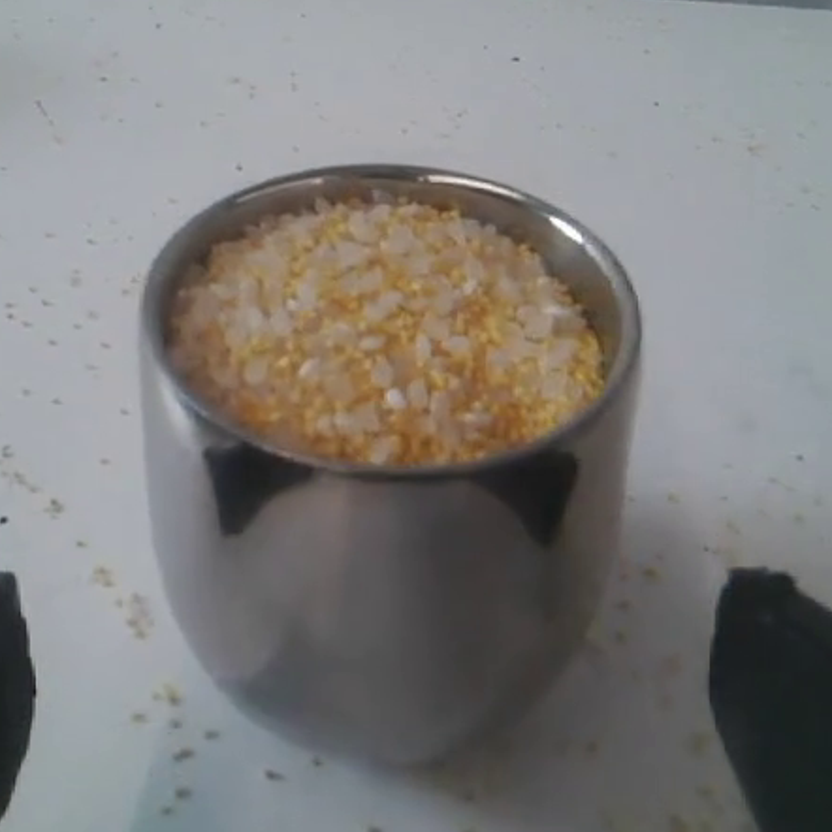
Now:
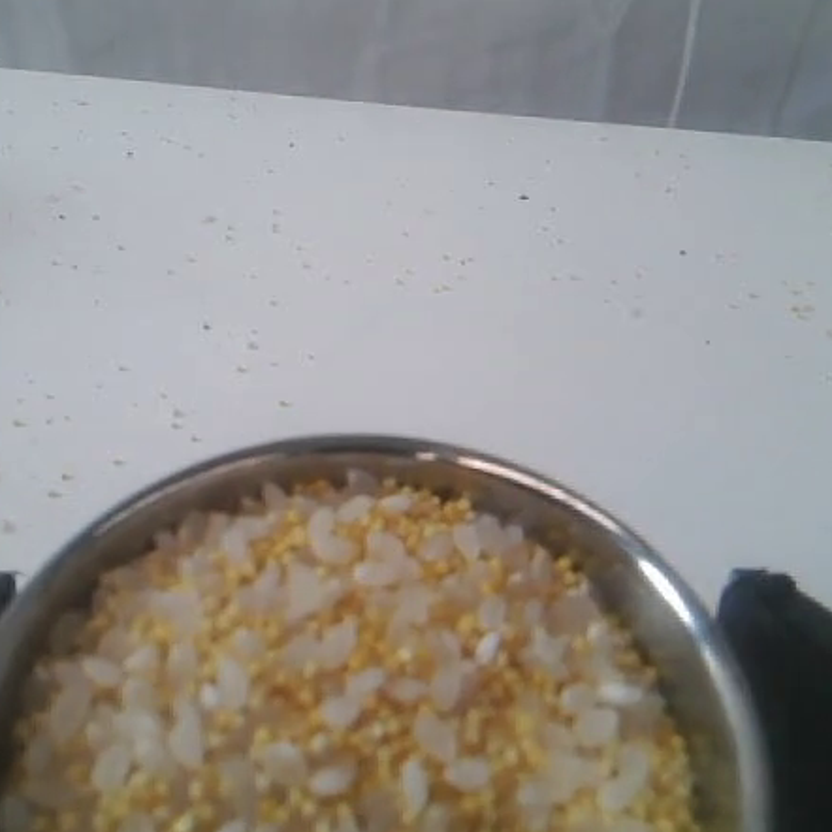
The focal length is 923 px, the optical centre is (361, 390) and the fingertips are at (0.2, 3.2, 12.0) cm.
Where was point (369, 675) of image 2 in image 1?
[393, 295]
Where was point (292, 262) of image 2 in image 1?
[310, 115]
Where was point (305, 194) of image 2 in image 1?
[319, 58]
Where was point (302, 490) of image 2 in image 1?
[342, 202]
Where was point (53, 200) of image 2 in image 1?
[95, 65]
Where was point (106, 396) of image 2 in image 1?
[160, 221]
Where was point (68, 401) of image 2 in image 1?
[129, 225]
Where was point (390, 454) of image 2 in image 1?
[402, 180]
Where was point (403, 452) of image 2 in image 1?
[411, 178]
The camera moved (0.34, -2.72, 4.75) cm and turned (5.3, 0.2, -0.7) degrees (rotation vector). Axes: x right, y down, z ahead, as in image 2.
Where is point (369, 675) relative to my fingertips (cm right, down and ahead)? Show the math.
Same point in image 1: (393, 295)
Lens distortion: small
With the camera's turn undone = (393, 295) rotated by (-5.3, -0.2, 0.7) degrees = (390, 381)
Parallax in y = 381 - 675 = -294 px
Pixels from centre = 381 - 390 = -9 px
Depth = (focal length * move down - pixels from centre * move ahead) / parallax = (923 * (-2.72) - (-9) * 4.75) / (-294) = (-2510.56 - (-42.75)) / (-294) = -2467.81 / (-294) = 8.4 cm
Right of the camera = (x - centre x) * depth / focal length = (369 - 361) * 8.4 / 923 = 0.1 cm
Down from the camera = (y - centre y) * depth / focal length = (675 - 390) * 8.4 / 923 = 2.6 cm
Offset = (right, down, depth) - fingertips = (0.1, 2.6, 8.4) - (0.2, 3.2, 12.0) = (-0.1, -0.6, -3.6) cm
If I closed now, would that point be between the fingertips? no
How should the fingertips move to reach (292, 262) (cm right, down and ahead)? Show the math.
Same point in image 1: (310, 115)
Lens distortion: small
With the camera's turn undone = (310, 115) rotated by (-5.3, -0.2, 0.7) degrees = (311, 205)
Parallax in y = 205 - 262 = -57 px
Pixels from centre = 205 - 390 = -185 px
Depth = (focal length * move down - pixels from centre * move ahead) / parallax = (923 * (-2.72) - (-185) * 4.75) / (-57) = (-2510.56 - (-878.75)) / (-57) = -1631.81 / (-57) = 28.6 cm
Right of the camera = (x - centre x) * depth / focal length = (292 - 361) * 28.6 / 923 = -2.1 cm
Down from the camera = (y - centre y) * depth / focal length = (262 - 390) * 28.6 / 923 = -4.0 cm
Offset = (right, down, depth) - fingertips = (-2.1, -4.0, 28.6) - (0.2, 3.2, 12.0) = (-2.3, -7.2, 16.6) cm
If I closed now, would that point be between the fingertips? no
